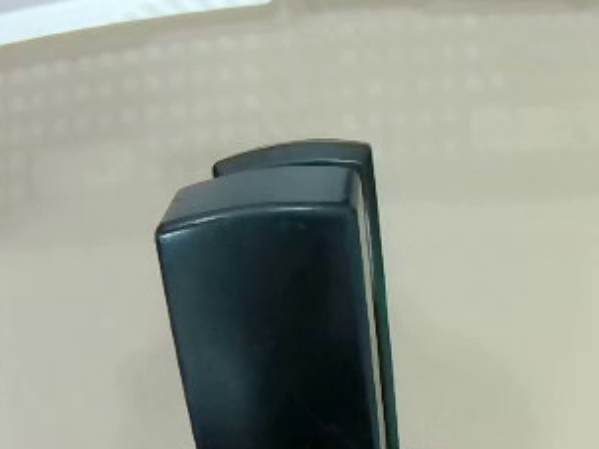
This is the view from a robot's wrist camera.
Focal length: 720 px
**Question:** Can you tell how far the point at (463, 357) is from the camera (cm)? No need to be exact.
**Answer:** The camera is 35 centimeters from the point at (463, 357).

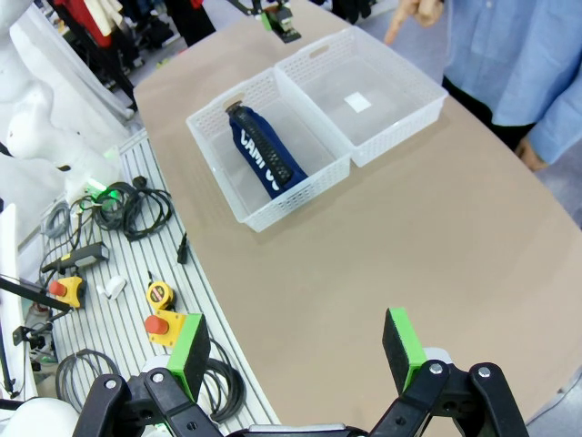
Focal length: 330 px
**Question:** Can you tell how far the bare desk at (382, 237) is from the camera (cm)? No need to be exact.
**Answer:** The camera is 51 centimeters from the bare desk at (382, 237).

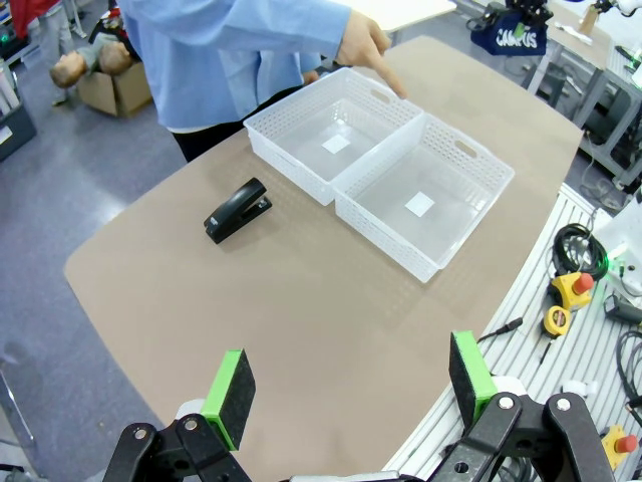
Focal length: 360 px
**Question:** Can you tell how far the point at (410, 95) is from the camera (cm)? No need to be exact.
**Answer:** The camera is 82 centimeters from the point at (410, 95).

